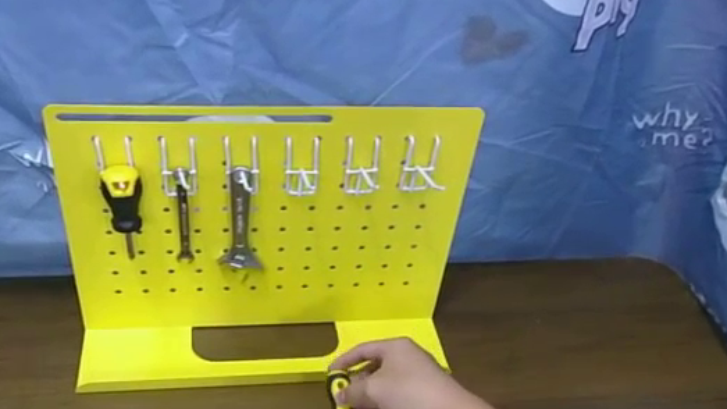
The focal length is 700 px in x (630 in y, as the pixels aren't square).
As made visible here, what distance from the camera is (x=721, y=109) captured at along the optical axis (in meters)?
0.707

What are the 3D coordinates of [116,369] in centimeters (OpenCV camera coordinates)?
(-22.9, 16.9, 62.1)

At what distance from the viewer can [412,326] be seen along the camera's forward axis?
0.743 m

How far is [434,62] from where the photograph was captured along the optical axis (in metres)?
0.610

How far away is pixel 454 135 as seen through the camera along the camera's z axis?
61.5 centimetres

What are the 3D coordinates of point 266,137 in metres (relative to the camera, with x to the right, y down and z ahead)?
(-0.081, -0.061, 0.582)

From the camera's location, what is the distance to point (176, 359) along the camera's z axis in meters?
0.632

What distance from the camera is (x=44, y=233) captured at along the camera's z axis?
0.637 meters

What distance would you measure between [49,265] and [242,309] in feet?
0.641

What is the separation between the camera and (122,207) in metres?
0.560

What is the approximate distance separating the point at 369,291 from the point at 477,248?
17.5 centimetres

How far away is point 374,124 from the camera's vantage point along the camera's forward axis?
23.50 inches

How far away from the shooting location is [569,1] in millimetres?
582

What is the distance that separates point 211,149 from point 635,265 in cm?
59.4

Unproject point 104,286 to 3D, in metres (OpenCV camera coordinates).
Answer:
(-0.248, 0.086, 0.644)

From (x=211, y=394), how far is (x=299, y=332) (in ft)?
0.424
